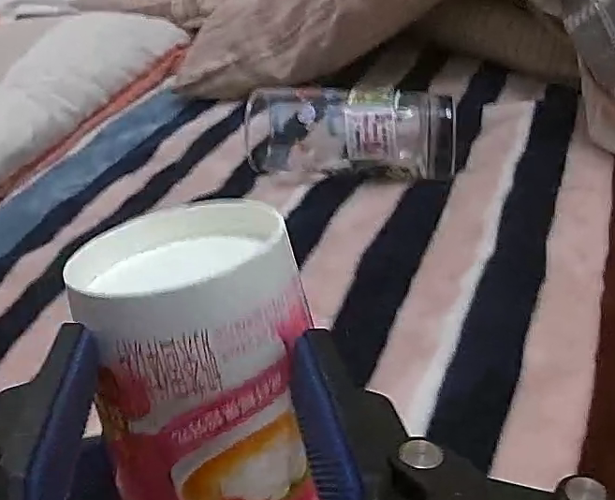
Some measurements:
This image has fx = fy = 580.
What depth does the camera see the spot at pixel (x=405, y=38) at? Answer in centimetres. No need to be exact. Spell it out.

Fifty-nine centimetres

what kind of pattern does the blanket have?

pink, dark navy and white stripes

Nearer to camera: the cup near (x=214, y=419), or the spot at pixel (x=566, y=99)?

The cup near (x=214, y=419)

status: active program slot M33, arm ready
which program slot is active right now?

the active program slot is M33.

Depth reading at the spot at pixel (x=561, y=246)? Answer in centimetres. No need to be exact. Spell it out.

Twenty-nine centimetres

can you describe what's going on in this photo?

a gripper with dark blue and black jaws is holding a white and pink paper cup-like container up close. behind it, a clear glass or jar lies on its side on a striped blanket. there are pillows or bunched-up fabric along the back.

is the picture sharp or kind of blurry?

it's a bit soft and grainy, so fine details like small print are hard to read.

